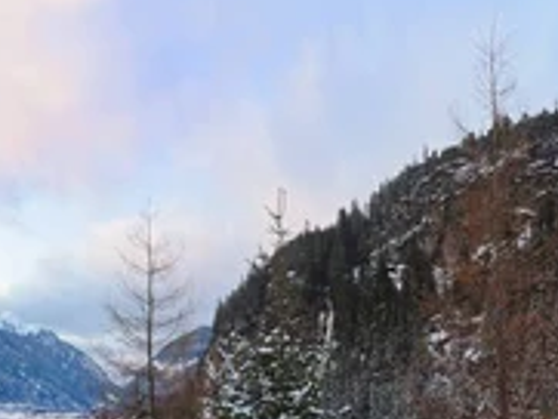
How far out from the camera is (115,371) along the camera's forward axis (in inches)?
701

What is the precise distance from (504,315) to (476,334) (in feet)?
1.85

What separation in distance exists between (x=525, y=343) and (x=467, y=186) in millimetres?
1889

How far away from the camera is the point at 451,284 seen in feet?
31.5

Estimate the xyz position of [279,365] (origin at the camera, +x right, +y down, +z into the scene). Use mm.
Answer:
(48, 2367, 13391)

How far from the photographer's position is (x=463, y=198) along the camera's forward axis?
9.63m

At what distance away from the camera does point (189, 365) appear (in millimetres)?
19135

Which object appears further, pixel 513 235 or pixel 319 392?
pixel 319 392

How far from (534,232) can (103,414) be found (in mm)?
10938

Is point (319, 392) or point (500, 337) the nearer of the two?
point (500, 337)

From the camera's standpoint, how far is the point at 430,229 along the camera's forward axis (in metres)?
10.8

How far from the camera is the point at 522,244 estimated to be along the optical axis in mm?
9416

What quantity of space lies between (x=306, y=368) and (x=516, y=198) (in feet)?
16.9

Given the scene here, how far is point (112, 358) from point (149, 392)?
1.07 metres

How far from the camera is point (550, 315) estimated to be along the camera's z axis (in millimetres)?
9402

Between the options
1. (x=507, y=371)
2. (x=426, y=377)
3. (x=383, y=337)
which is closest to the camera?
(x=507, y=371)

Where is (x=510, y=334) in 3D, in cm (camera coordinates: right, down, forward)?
(251, 134, 918)

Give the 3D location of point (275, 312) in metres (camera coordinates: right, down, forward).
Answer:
(0.00, 1.81, 15.49)

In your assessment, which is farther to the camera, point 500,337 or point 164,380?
point 164,380

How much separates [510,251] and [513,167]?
955mm

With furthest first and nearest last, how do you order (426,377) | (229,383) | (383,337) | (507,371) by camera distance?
(383,337) → (229,383) → (426,377) → (507,371)

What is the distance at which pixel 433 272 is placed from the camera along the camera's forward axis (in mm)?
10241

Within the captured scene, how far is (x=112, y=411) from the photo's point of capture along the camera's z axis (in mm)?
17819
